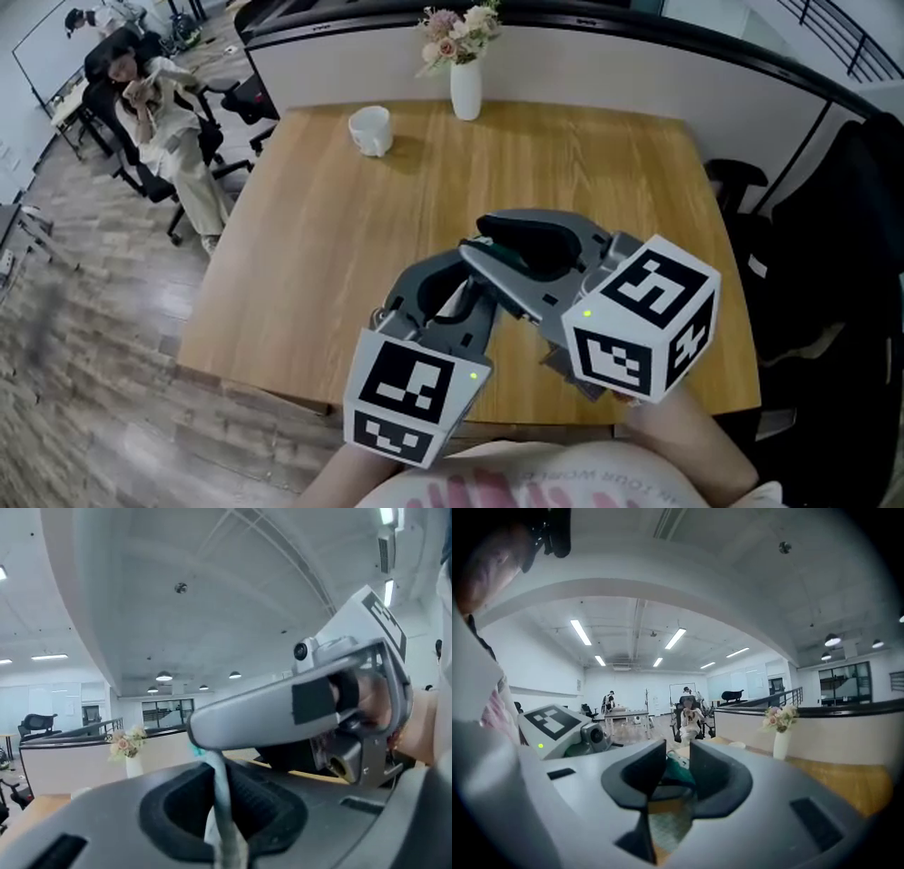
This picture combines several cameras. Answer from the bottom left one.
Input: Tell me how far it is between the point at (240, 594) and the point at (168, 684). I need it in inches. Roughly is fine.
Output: 193 in.
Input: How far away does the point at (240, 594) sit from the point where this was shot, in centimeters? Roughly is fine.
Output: 274 cm.
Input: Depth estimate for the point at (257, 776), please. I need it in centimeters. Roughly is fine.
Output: 8 cm.
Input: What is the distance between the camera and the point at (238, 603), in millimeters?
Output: 3018 mm.
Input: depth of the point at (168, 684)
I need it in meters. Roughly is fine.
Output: 6.07 m.
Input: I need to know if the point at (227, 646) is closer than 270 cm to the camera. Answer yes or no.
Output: No.
